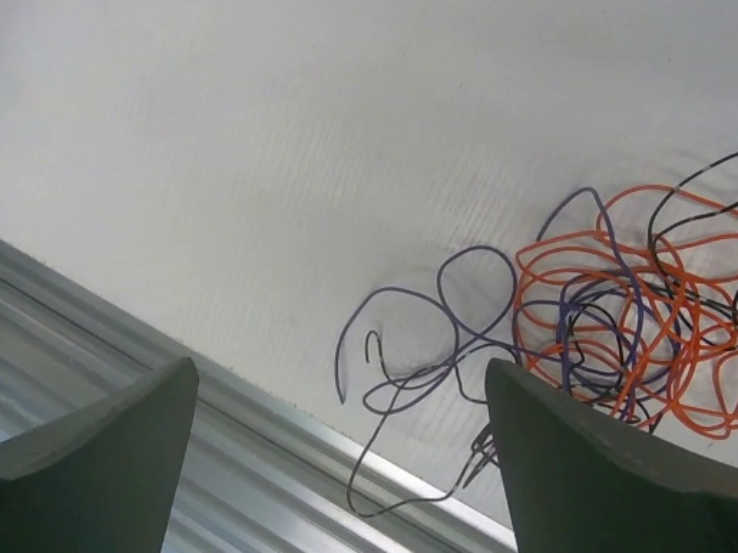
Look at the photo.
(1) What's the depth to pixel 176,46? No need to be exact.
Solution: 326 millimetres.
(2) What's the depth to pixel 131,272? No need to be exact.
Solution: 344 millimetres.
(3) What's the depth to pixel 410,381? No need to be exact.
Solution: 302 millimetres.
(4) What's the depth to pixel 214,459? No need to be exact.
Solution: 337 millimetres.
(5) What's the depth to pixel 240,354? No need to be exact.
Solution: 328 millimetres.
